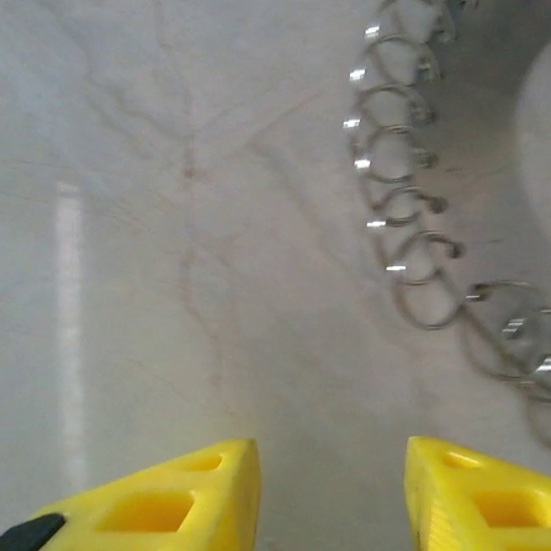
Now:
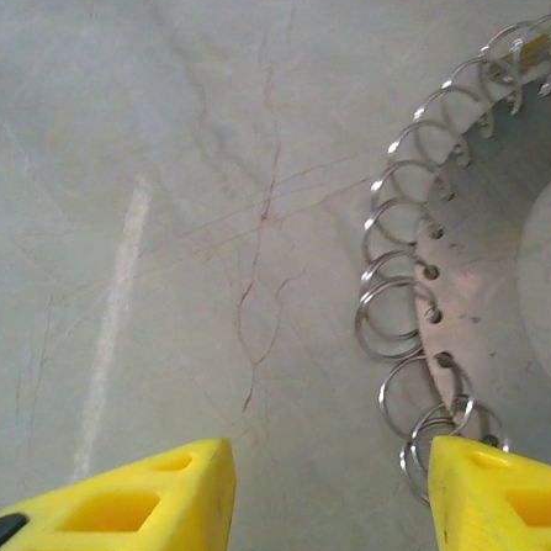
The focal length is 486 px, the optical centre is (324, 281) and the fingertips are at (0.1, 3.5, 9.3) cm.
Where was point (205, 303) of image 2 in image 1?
[143, 284]
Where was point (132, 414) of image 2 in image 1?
[90, 421]
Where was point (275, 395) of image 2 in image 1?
[246, 365]
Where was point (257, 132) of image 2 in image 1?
[157, 79]
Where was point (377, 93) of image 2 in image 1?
[286, 10]
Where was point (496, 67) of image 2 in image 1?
out of view
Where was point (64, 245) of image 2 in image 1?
out of view
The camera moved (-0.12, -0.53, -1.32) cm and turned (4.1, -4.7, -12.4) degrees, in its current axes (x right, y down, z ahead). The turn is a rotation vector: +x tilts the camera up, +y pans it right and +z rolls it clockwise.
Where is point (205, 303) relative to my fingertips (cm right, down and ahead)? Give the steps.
Same point in image 1: (143, 284)
Lens distortion: small
With the camera's turn undone = (143, 284) rotated by (-4.1, 4.7, 12.4) degrees = (187, 284)
Disparity in y = 284 − 303 = -19 px
Pixels from centre = 284 − 281 = 3 px
Depth = (focal length × move down − pixels from centre × move ahead) ÷ disparity = (486 × (-0.53) − 3 × (-1.32)) ÷ (-19) = (-257.58 − (-3.96)) ÷ (-19) = -253.62 ÷ (-19) = 13.3 cm
Right of the camera = (x − centre x) × depth ÷ focal length = (205 − 324) × 13.3 ÷ 486 = -3.3 cm
Down from the camera = (y − centre y) × depth ÷ focal length = (303 − 281) × 13.3 ÷ 486 = 0.6 cm
From the fingertips = (right, down, depth) − fingertips = (-3.3, 0.6, 13.3) − (0.1, 3.5, 9.3) = (-3.4, -2.9, 4.0) cm
If I closed now, would that point be between the fingertips? no
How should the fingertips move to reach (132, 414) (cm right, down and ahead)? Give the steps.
Same point in image 1: (90, 421)
Lens distortion: small
With the camera's turn undone = (90, 421) rotated by (-4.1, 4.7, 12.4) degrees = (106, 404)
Disparity in x = 106 − 132 = -26 px
Pixels from centre = 106 − 324 = -218 px
Depth = (focal length × move right − pixels from centre × move ahead) ÷ disparity = (486 × (-0.12) − (-218) × (-1.32)) ÷ (-26) = (-58.32 − 287.76) ÷ (-26) = -346.08 ÷ (-26) = 13.3 cm
Right of the camera = (x − centre x) × depth ÷ focal length = (132 − 324) × 13.3 ÷ 486 = -5.3 cm
Down from the camera = (y − centre y) × depth ÷ focal length = (414 − 281) × 13.3 ÷ 486 = 3.6 cm
From the fingertips = (right, down, depth) − fingertips = (-5.3, 3.6, 13.3) − (0.1, 3.5, 9.3) = (-5.4, 0.1, 4.0) cm
If I closed now, would that point be between the fingertips? no
